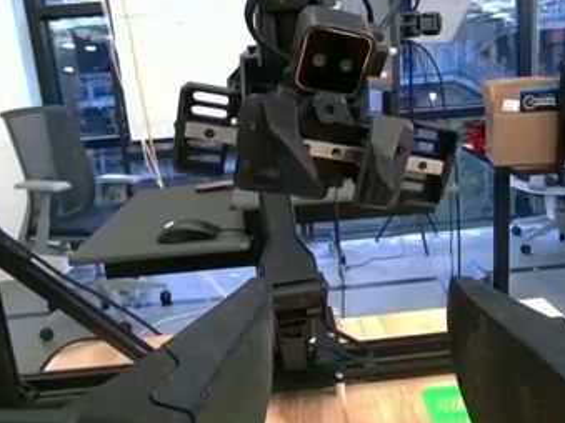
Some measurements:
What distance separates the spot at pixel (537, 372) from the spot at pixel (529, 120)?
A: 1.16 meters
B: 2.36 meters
B
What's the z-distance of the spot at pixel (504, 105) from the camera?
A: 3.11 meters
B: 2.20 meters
B
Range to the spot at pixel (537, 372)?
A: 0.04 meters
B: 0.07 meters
B
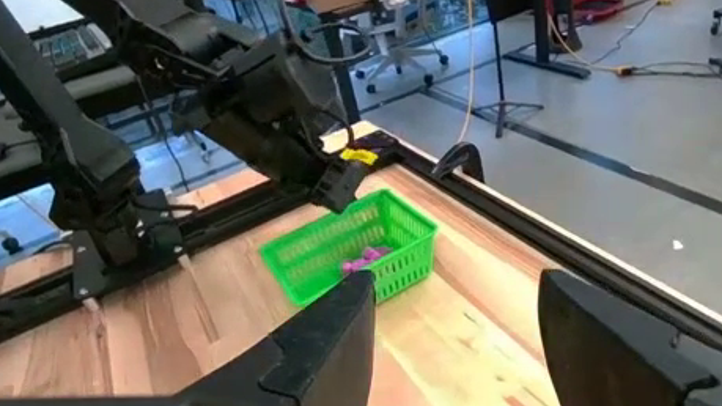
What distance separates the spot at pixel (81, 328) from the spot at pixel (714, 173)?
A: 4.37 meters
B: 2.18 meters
B
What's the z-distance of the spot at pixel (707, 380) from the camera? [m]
0.06 meters
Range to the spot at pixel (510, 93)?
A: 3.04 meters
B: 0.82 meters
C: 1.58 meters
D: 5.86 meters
A
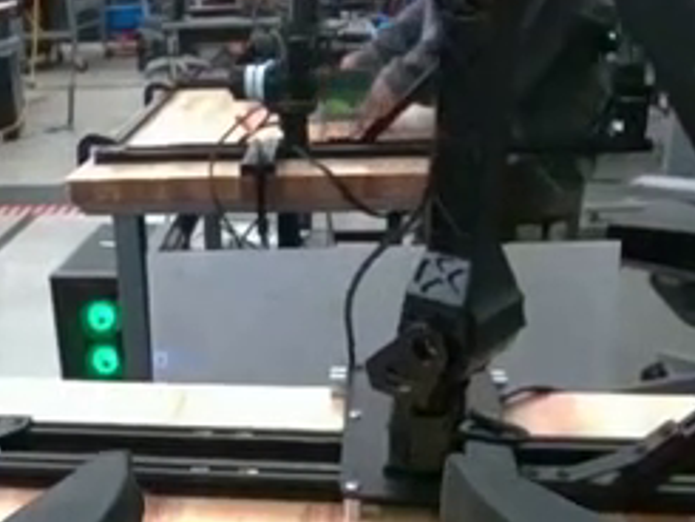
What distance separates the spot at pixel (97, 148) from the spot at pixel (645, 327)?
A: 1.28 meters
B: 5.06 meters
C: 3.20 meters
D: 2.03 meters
A
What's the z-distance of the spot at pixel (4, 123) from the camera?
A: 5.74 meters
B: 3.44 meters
A
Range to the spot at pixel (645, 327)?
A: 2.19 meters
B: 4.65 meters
A
